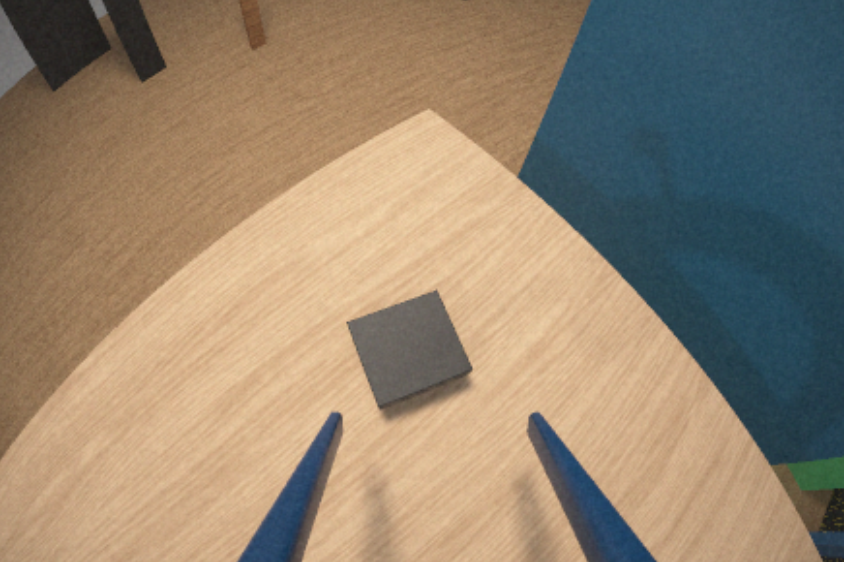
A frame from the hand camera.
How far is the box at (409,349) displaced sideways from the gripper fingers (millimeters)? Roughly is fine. 15 mm left
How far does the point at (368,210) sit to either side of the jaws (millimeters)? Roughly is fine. 50 mm left
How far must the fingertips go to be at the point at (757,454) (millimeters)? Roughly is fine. 350 mm
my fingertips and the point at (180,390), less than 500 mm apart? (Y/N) Y
